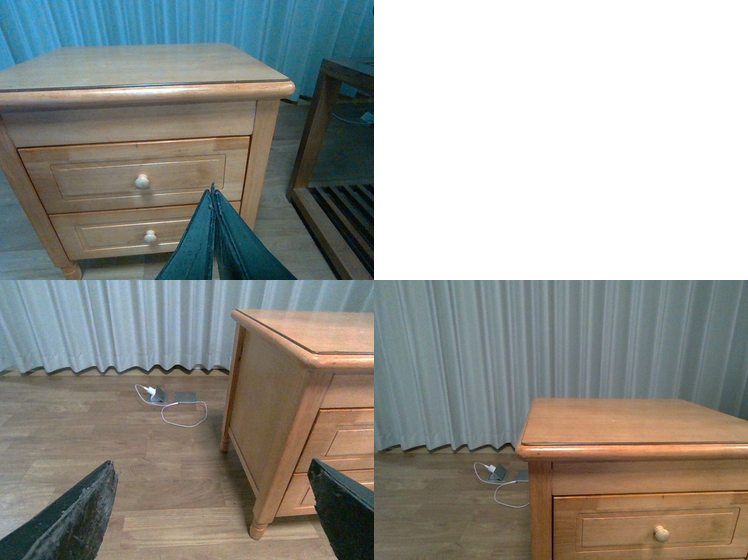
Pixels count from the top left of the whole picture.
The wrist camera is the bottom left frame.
true distance pixel [109, 296] to pixel [104, 466]: 1487 millimeters
the floor plug near [150, 391] observed depth: 1335 millimeters
farther from lens, pixel [316, 352] or pixel [104, 466]: pixel [316, 352]
pixel [109, 296] observed depth: 1314 millimeters
straight-line distance pixel [16, 323] to the floor plug near [150, 391]: 885 millimeters
